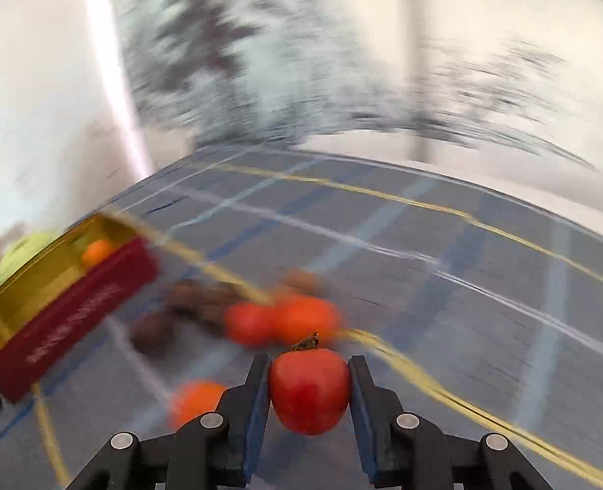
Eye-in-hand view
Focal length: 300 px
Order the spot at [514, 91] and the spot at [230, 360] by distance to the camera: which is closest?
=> The spot at [230, 360]
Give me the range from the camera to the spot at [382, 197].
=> ~14.8 inches
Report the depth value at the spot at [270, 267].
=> ~10.9 inches
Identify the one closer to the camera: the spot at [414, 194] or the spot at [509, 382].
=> The spot at [509, 382]
